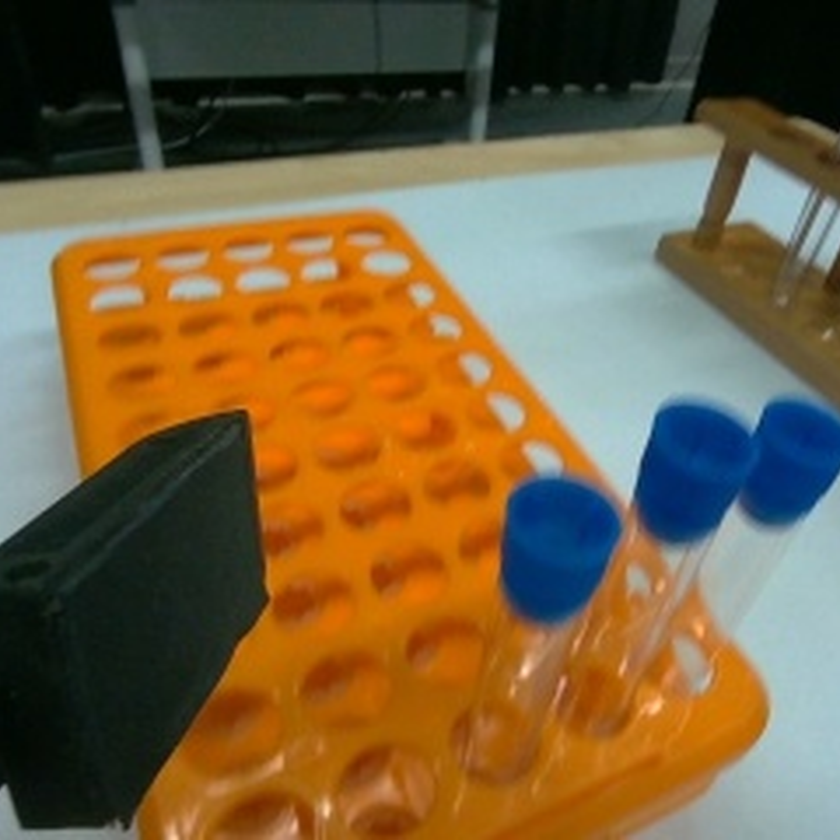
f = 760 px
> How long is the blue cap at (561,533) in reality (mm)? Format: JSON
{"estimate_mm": 20}
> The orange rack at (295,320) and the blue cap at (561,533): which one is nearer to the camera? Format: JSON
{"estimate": "blue cap"}
